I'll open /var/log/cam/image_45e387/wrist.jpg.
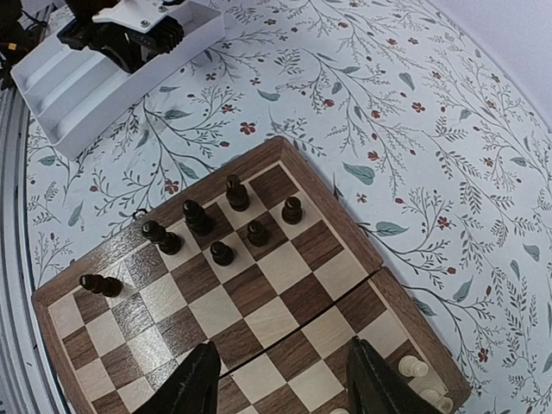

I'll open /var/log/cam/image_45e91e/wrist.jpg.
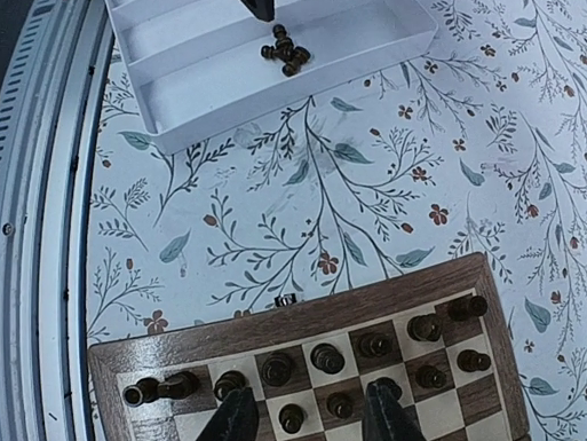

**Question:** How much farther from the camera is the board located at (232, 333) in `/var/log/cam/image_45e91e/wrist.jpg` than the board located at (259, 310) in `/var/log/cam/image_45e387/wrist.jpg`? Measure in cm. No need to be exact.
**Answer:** 4 cm

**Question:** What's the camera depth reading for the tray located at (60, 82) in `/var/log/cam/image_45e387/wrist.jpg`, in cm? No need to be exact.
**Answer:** 33 cm

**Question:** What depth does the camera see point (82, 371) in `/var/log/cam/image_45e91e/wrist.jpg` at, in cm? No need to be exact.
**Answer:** 25 cm

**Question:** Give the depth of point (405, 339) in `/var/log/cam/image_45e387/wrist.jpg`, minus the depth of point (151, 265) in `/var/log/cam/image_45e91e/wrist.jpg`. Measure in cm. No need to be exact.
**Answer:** -8 cm

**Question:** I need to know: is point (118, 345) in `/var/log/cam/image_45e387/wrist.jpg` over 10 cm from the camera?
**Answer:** yes

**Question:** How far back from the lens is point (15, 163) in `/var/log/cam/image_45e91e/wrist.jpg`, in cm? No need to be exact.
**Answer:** 29 cm

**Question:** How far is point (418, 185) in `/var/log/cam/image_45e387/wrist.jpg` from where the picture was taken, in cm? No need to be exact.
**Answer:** 27 cm

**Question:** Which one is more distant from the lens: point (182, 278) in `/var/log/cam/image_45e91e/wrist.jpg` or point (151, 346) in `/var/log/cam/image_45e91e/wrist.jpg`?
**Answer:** point (182, 278) in `/var/log/cam/image_45e91e/wrist.jpg`

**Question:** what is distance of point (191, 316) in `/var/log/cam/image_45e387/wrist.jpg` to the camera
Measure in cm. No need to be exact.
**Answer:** 20 cm

